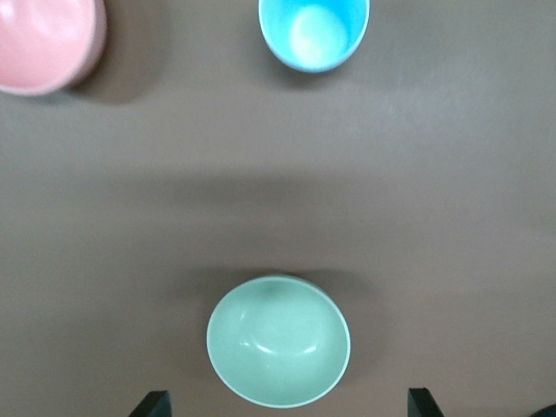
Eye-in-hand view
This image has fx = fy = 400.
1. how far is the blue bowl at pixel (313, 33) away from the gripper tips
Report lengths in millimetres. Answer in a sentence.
It's 308 mm.
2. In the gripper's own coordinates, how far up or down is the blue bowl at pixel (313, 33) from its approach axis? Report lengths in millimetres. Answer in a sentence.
Move 224 mm up.
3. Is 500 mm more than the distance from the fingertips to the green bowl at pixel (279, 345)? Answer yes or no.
yes
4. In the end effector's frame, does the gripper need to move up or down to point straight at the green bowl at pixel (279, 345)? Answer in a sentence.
Go down.
